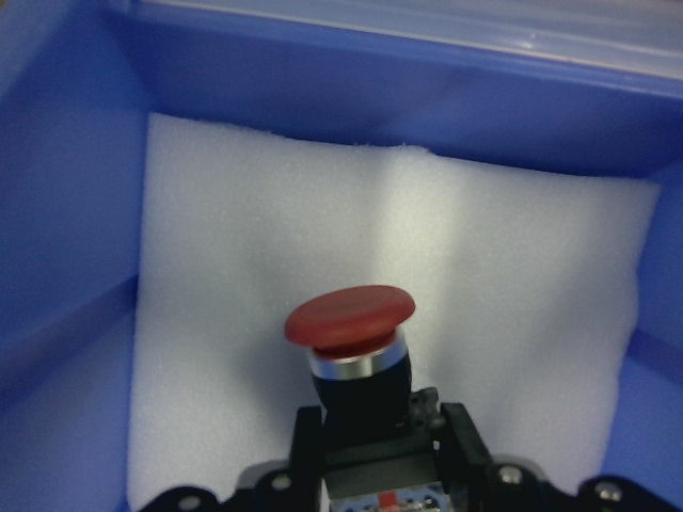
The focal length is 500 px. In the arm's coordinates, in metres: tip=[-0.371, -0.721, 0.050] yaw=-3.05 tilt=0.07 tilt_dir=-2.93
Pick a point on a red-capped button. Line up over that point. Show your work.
Red-capped button: pixel (347, 320)
Going straight down, the gripper lands at: (380, 434)
Gap right in the image ≈ -0.011 m
Gap up in the image ≈ 0.042 m
Image right, in the arm's axes = (cos(yaw), sin(yaw)) = (cos(-3.05), sin(-3.05)) = (-0.996, -0.091)
Image up, in the arm's axes = (-sin(yaw), cos(yaw)) = (0.091, -0.996)
Move = gap right × image right + gap up × image up = -0.011 × (-0.996, -0.091) + 0.042 × (0.091, -0.996) = (0.015, -0.041) m
Target = tip + move = (-0.371, -0.721) + (0.015, -0.041) = (-0.356, -0.762) m
Length of the move = √(0.015² + (-0.041)²) = 0.044 m
Lined up before the move (within 0.02 m)? 0.044 ≥ 0.02, so no
